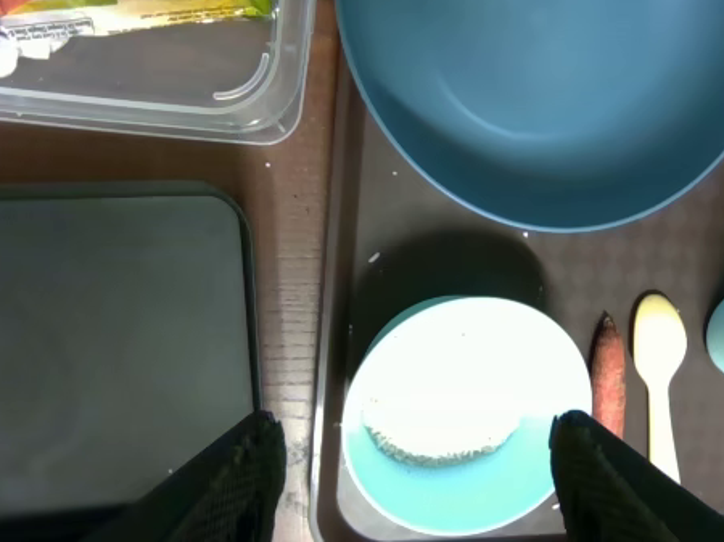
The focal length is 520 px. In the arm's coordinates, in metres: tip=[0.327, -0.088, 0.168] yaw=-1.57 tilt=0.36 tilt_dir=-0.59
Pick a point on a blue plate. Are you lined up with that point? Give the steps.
Blue plate: at (562, 78)
Going straight down, the gripper lands at: (341, 265)
Error right in the picture: about 0.113 m
Error up in the picture: about 0.095 m
Picture right, in the arm's axes = (cos(yaw), sin(yaw)) = (cos(-1.57), sin(-1.57)) = (0.001, -1.000)
Picture up, in the arm's axes = (-sin(yaw), cos(yaw)) = (1.000, 0.001)
Move = error right * picture right + error up * picture up = 0.113 * (0.001, -1.000) + 0.095 * (1.000, 0.001) = (0.095, -0.113) m
Goal = tip + move = (0.327, -0.088) + (0.095, -0.113) = (0.422, -0.201) m
Distance to move = sqrt(0.095^2 + (-0.113)^2) = 0.148 m
Lined up (within 0.02 m)? 0.148 >= 0.02, so no
